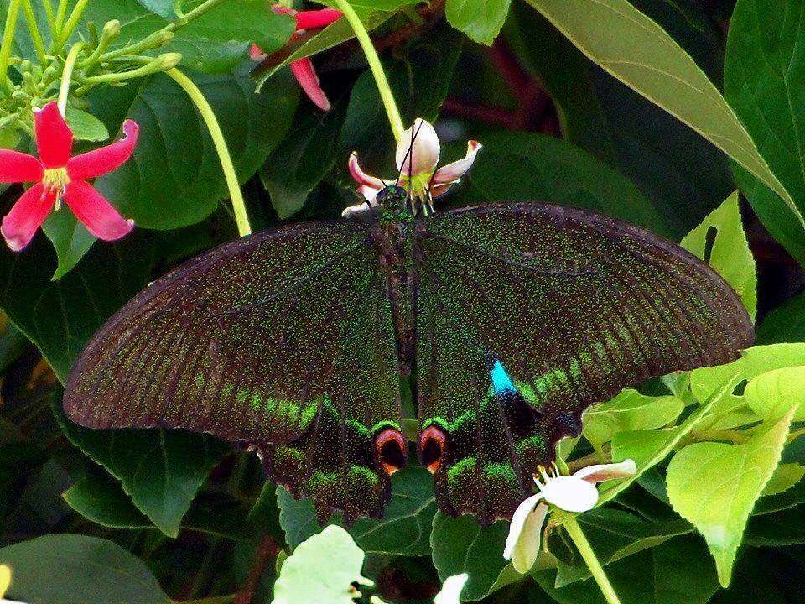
(1) Along the viewing direction, how far away is the yellow-green leaf at <724, 488>?
Solution: The depth is 25.2 centimetres.
(2) How far is the surface at <354, 357> from the yellow-green leaf at <724, 488>?
Solution: Best guess: 8.0 centimetres.
(3) What is the depth value of the surface at <224, 377>?
Solution: That's 28.9 centimetres.
(4) how far the surface at <224, 377> from the surface at <606, 247>
Solution: Somewhere around 7.5 centimetres.
